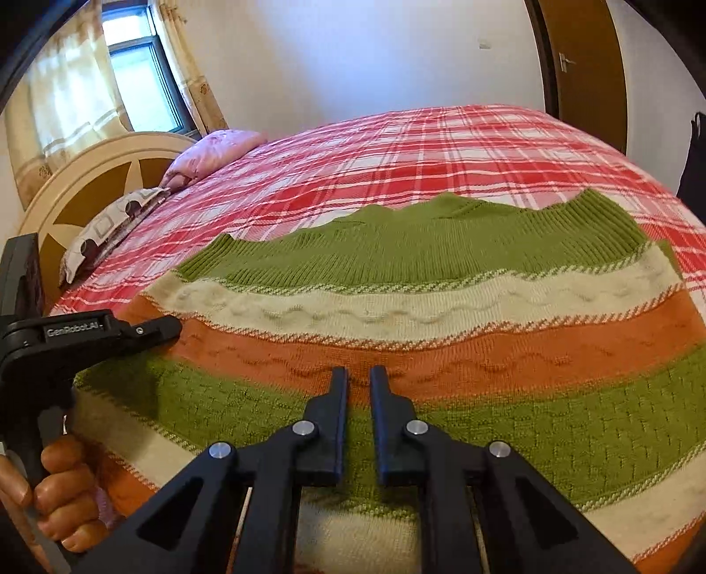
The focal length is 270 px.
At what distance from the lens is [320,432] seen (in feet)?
0.262

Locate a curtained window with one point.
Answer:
[136,83]

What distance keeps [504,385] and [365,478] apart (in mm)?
63

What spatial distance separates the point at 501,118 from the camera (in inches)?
19.22

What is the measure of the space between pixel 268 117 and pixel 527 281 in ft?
7.816

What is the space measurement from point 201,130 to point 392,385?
197.6 cm

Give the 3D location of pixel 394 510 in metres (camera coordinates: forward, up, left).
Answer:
(0.077, -0.075, -0.014)

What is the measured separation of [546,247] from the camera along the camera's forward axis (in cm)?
13.2

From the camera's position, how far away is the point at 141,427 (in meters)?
0.121

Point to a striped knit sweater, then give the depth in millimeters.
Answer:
(441, 265), 147 millimeters

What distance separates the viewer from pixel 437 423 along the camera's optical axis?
9.0 centimetres

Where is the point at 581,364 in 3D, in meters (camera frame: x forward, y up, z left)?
(0.081, -0.025, -0.093)

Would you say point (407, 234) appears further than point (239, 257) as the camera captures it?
No

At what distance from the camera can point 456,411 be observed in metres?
0.091

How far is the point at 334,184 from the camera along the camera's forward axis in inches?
13.03

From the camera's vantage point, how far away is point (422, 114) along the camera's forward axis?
743mm

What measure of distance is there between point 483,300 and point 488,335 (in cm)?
2.1

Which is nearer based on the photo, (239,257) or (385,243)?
(385,243)

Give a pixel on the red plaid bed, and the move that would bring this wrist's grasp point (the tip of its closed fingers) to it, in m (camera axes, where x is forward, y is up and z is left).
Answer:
(441, 146), offset (0.245, 0.294, -0.140)

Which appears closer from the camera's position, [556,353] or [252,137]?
[556,353]

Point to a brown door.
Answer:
[581,71]

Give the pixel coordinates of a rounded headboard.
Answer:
[89,176]
